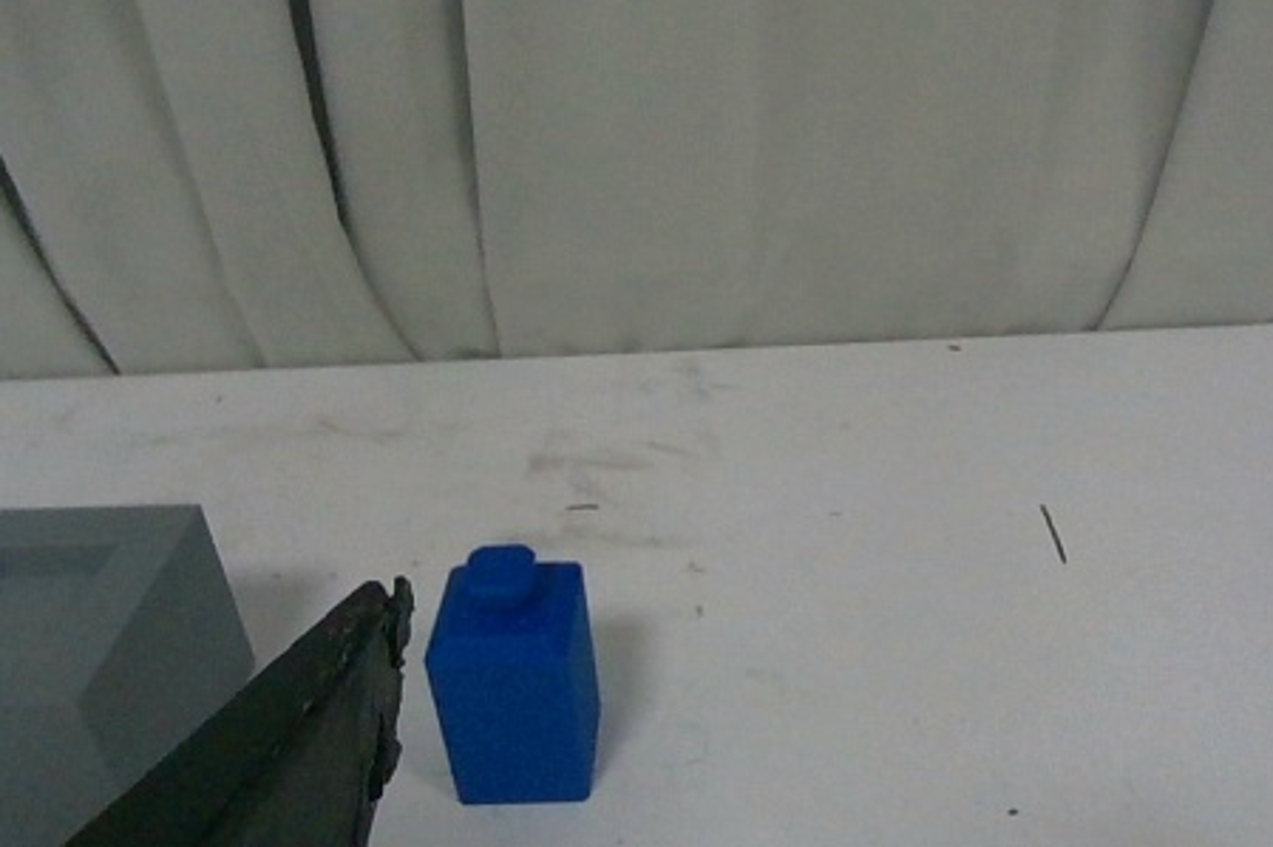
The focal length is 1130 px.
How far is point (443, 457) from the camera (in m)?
0.556
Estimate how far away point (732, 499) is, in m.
0.522
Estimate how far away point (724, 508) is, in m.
0.516
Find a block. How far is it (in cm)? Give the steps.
Position in the image: (511, 661)
Edge pixels: (431, 685), (594, 667)
Size in pixels = sqrt((594 - 431)^2 + (685 - 667)^2) = 164 px
Real size ≈ 5.2 cm
Depth = focal length * real size / size in pixels = 1130 * 5.2 / 164 = 35.8 cm
